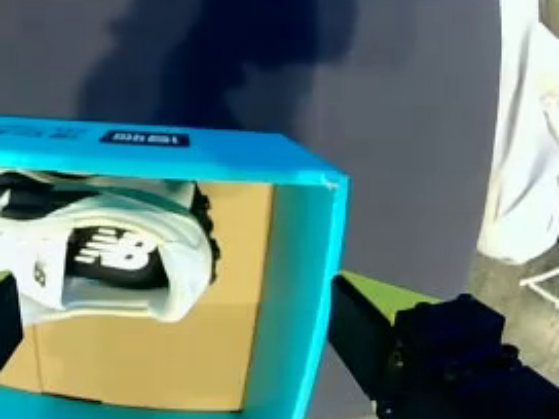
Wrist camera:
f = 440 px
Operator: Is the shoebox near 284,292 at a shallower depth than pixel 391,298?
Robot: nope
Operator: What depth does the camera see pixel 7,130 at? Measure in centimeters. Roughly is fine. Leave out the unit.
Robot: 25
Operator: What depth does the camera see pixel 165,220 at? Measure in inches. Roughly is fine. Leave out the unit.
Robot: 11
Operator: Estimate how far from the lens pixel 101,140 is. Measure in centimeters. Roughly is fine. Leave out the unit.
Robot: 25
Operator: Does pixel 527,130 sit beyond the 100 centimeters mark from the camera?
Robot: nope
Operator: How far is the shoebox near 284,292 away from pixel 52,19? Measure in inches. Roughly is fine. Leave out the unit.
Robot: 11
